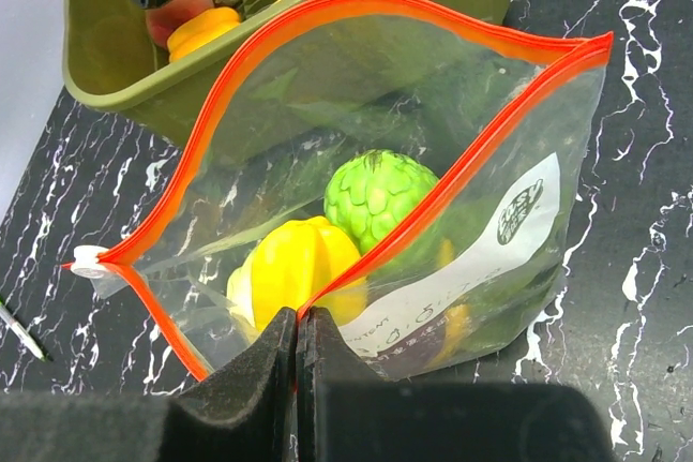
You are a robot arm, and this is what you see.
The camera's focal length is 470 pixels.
fingertip distance (the white printed label):
4.0 cm
